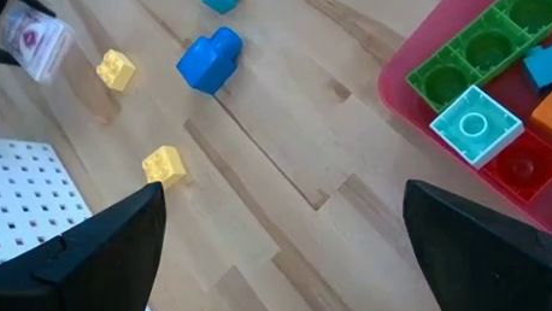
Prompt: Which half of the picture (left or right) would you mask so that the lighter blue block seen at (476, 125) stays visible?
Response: Left.

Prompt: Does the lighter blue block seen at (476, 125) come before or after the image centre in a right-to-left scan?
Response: Before.

